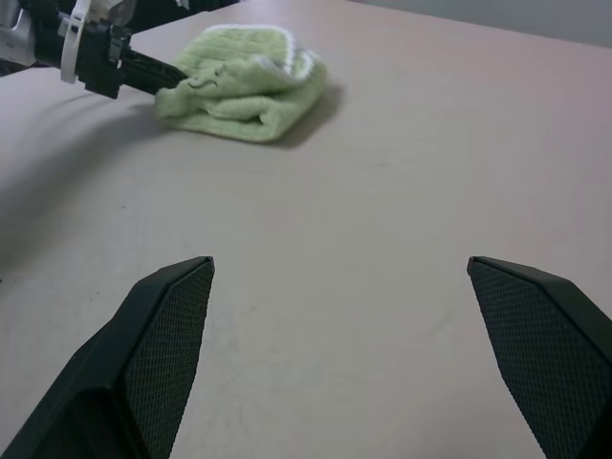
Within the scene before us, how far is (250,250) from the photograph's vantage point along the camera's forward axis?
0.253m

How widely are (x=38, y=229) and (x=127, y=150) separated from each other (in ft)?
0.369

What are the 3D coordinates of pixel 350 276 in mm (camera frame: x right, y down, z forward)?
(30, 29, 231)

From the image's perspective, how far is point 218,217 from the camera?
28.0cm

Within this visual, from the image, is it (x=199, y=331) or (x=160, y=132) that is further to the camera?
(x=160, y=132)

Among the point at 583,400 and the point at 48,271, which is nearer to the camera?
the point at 583,400

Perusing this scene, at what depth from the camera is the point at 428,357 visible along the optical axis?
0.189m

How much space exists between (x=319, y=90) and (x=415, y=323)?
0.864 feet

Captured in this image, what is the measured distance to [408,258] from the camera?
240 millimetres

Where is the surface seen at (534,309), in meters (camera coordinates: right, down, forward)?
(0.047, 0.016, 0.075)

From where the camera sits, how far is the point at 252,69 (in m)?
0.336

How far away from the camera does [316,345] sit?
7.83 inches

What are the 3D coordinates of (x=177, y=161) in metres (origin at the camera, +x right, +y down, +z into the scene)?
(-0.113, -0.063, 0.342)

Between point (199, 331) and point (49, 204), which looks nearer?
point (199, 331)

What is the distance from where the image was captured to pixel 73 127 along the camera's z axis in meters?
0.404

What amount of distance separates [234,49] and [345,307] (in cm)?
33.3

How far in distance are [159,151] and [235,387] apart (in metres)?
0.251

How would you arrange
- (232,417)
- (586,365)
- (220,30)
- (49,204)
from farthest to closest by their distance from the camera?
(220,30), (49,204), (232,417), (586,365)

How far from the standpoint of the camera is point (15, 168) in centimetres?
35.3

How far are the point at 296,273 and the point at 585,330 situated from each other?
0.179m

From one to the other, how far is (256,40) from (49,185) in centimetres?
25.6

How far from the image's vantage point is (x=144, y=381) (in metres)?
0.062

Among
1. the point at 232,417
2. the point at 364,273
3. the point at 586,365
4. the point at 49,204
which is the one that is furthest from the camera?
the point at 49,204
